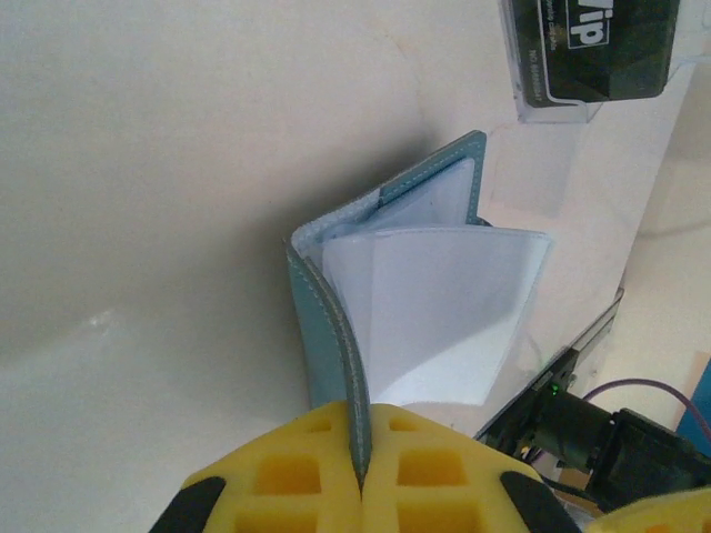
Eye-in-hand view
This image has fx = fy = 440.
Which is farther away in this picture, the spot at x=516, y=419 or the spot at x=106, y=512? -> The spot at x=516, y=419.
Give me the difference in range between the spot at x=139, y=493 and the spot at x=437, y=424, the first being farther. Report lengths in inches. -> Approximately 1.7 inches.
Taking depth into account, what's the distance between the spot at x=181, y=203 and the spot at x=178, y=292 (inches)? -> Approximately 0.9 inches.
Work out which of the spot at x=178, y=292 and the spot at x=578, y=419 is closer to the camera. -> The spot at x=178, y=292.
